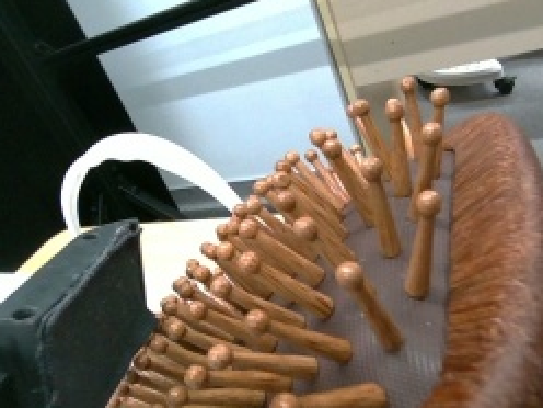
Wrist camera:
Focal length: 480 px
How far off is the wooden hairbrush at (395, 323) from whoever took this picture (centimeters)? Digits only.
6
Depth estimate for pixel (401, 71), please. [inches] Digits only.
50
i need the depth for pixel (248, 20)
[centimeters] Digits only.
131
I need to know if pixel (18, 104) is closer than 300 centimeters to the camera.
Yes
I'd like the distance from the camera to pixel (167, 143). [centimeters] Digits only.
15
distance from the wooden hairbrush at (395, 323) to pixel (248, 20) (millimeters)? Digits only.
1353
